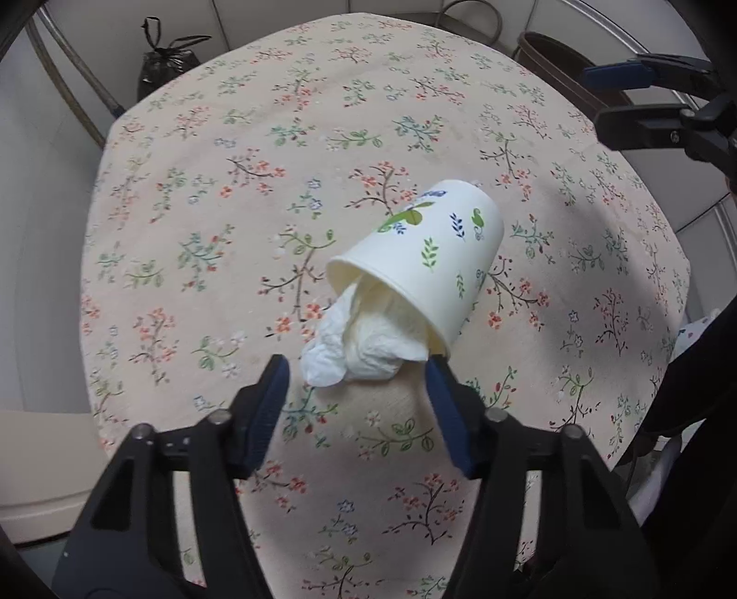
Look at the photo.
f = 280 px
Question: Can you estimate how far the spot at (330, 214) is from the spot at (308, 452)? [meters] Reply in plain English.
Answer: About 0.151m, straight-line.

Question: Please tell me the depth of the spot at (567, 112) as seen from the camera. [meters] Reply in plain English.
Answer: 0.228m.

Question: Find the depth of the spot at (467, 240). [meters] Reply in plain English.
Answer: Its depth is about 0.116m.

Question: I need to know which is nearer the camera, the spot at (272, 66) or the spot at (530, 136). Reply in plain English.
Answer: It looks like the spot at (530, 136) is nearer.

